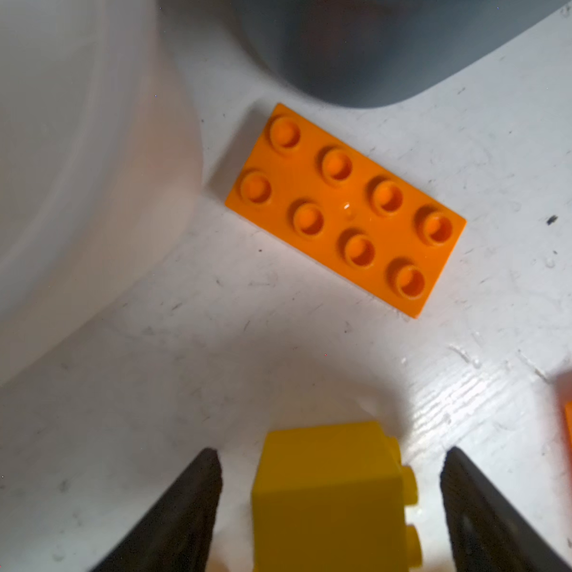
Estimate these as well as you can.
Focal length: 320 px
The breadth of the orange lego at (346, 208) is about 0.031m.
The longest measurement of the orange lego at (346, 208) is around 0.063m.
The camera's distance to the yellow lego at (329, 495) comes out to 0.080m.
